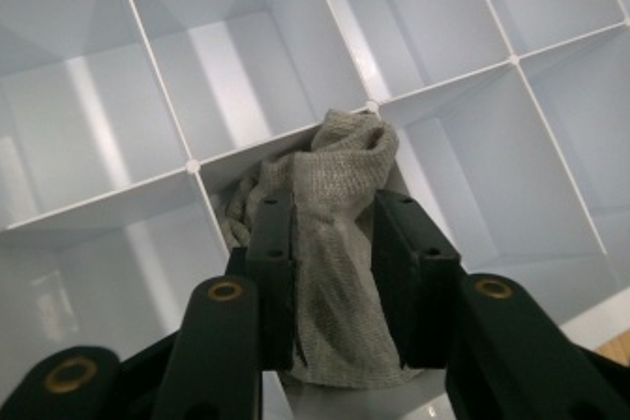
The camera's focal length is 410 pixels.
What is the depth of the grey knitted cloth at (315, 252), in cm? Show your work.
Actual size ≈ 6.6 cm
Edge pixels: (306, 153), (328, 384)
Apparent size = √((328 − 306)² + (384 − 153)²) = 232 px
Distance from the camera = focal length × actual size / apparent size = 410 × 6.6 / 232 = 11.7 cm
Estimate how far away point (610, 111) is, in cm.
17.6
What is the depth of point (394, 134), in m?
0.11
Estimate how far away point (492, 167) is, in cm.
17.6
